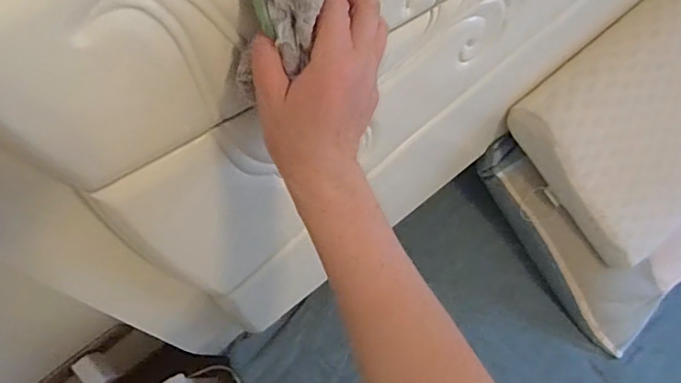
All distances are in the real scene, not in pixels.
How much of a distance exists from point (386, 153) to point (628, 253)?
446 mm

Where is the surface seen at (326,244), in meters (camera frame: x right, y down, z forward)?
(-0.008, 0.035, 0.339)

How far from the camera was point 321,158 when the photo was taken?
32.8 centimetres

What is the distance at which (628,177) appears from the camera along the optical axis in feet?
2.502

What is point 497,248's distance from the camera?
3.013 feet

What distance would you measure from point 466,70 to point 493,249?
439mm

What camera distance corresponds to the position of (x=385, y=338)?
33.3cm

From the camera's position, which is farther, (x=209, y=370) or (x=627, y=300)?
(x=209, y=370)

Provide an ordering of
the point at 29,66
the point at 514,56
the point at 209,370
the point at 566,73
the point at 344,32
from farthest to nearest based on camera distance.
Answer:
the point at 209,370 > the point at 566,73 > the point at 514,56 > the point at 344,32 > the point at 29,66

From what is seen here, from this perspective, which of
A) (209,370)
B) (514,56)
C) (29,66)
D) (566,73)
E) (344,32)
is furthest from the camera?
(209,370)

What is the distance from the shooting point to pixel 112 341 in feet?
3.180

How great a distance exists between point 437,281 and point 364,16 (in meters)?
0.720

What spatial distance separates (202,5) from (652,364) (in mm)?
951

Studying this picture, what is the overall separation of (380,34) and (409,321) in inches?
7.52

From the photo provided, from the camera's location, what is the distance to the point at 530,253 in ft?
2.888

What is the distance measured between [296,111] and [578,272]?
2.238 ft

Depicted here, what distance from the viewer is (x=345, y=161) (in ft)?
1.106

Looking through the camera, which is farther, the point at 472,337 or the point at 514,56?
the point at 472,337

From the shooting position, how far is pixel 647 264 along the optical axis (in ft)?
2.682

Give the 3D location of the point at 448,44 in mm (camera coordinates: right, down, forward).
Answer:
(113, -154, 526)

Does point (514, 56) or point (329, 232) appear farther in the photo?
point (514, 56)

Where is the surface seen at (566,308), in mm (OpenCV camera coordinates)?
(381, 195, 858)

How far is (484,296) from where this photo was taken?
92.5cm
